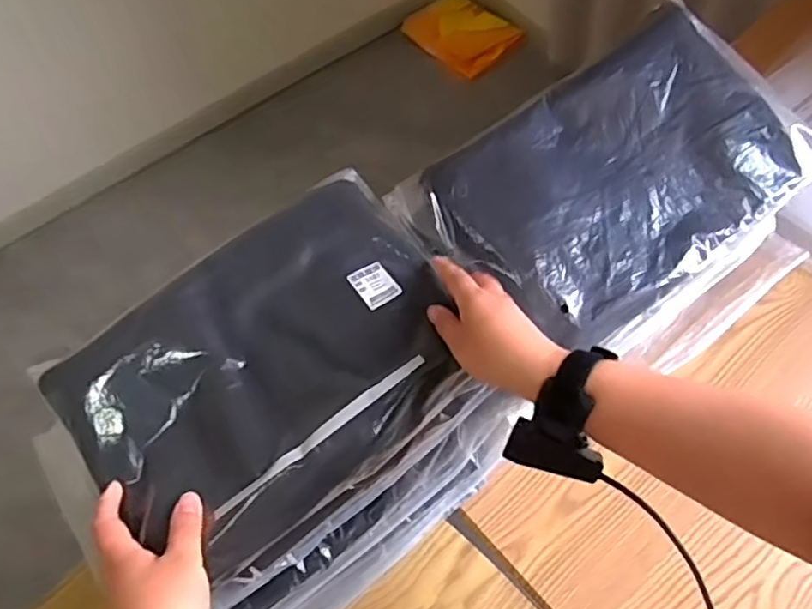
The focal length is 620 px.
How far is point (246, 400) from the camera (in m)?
0.480
